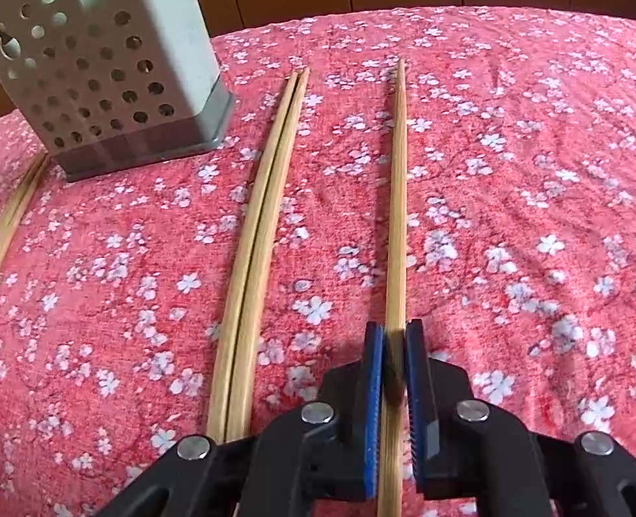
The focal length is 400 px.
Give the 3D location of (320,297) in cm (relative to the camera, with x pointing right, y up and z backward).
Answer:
(0.1, -1.4, -14.1)

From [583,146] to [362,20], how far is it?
0.197 metres

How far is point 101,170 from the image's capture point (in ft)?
0.726

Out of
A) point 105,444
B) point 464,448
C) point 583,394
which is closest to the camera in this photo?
point 464,448

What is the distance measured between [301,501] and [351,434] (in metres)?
0.018

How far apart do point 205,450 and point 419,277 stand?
0.310 feet

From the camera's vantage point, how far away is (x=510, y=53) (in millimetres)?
212

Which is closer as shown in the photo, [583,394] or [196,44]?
[583,394]

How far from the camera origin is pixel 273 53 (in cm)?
26.0

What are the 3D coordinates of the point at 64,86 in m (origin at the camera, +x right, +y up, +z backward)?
(-0.143, 0.087, -0.171)

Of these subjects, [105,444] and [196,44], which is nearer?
[105,444]

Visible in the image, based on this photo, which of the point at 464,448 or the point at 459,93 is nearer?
the point at 464,448

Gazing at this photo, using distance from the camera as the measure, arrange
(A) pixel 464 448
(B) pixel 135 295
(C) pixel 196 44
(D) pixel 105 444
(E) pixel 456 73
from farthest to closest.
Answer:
(E) pixel 456 73 > (C) pixel 196 44 > (B) pixel 135 295 > (D) pixel 105 444 > (A) pixel 464 448

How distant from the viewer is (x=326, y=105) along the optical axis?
0.209 m

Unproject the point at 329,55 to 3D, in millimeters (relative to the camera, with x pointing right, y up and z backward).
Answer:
(4, 133, -243)

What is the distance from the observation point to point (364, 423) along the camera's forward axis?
7.2 cm

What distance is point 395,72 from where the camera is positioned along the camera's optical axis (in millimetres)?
217

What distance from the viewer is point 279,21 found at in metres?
1.161

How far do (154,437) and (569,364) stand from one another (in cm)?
14.1

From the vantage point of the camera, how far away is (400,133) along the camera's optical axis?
17.9cm

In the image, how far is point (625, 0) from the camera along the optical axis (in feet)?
2.942

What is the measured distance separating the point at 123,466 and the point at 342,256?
116mm

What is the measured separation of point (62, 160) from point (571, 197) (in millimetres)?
287
